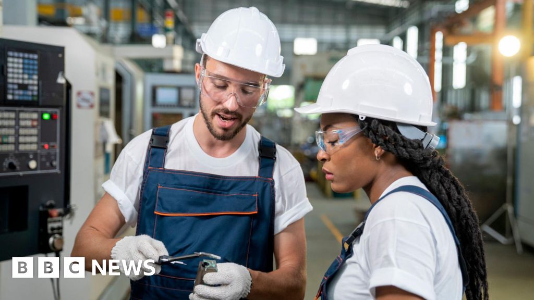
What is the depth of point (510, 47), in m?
5.957
